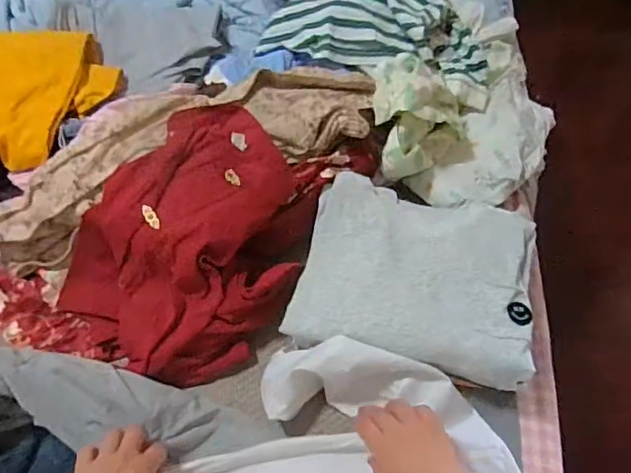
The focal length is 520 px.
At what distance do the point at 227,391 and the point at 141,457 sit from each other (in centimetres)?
15.9

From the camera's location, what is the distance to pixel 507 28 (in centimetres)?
96.8

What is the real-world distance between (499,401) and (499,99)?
47.0 cm

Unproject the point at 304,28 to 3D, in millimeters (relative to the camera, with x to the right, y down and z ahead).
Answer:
(-17, -342, 870)

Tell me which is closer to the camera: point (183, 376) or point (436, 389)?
point (436, 389)

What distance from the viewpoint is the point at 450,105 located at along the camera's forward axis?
75.6cm

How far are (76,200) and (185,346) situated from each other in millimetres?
240

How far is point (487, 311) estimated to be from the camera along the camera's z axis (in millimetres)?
588

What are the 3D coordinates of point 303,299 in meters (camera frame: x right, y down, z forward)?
(-0.014, 0.076, 0.627)

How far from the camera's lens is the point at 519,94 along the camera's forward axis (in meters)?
0.865

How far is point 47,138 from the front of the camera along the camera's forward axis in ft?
2.552

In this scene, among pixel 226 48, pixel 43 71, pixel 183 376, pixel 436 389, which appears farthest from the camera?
pixel 226 48

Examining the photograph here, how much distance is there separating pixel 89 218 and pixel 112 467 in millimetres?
321

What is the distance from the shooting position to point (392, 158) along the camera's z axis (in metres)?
0.705

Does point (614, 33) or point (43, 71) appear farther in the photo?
point (614, 33)

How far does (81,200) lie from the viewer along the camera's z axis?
69.6 cm

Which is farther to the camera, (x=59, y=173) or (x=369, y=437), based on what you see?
(x=59, y=173)

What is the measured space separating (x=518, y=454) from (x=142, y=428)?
0.427m

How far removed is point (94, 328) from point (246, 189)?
0.273 m

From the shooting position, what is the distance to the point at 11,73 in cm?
84.7

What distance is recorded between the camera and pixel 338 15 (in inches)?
34.10

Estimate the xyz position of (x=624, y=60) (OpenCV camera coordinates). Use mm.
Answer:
(1178, -670, 1959)

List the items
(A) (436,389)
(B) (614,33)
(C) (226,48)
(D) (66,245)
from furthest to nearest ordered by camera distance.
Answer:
(B) (614,33) > (C) (226,48) > (D) (66,245) > (A) (436,389)
